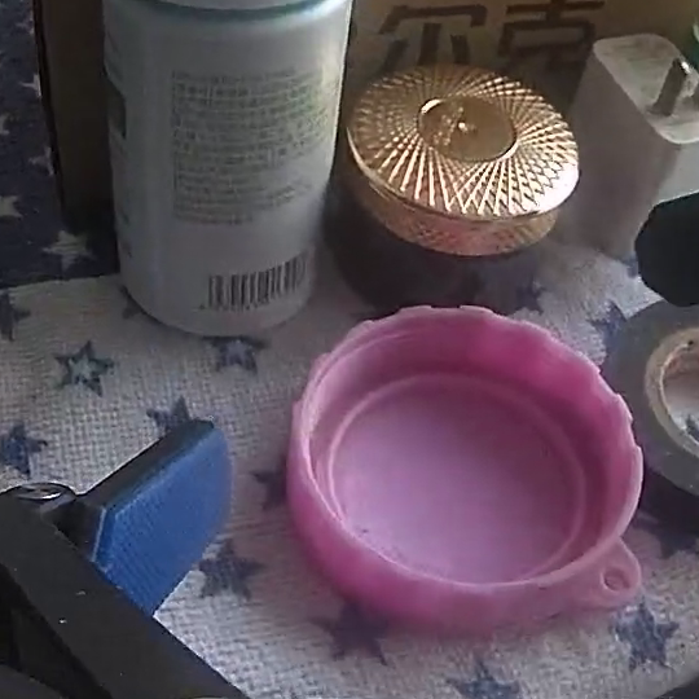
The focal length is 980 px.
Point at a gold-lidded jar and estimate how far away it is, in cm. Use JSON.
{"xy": [462, 165], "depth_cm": 22.1}
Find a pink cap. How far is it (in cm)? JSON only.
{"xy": [462, 462], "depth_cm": 19.9}
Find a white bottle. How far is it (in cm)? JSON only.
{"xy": [229, 87], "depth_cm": 17.6}
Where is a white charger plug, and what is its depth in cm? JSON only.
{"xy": [656, 139], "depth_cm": 24.0}
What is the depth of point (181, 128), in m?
0.18
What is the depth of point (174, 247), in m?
0.20
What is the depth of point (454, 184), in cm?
21.7
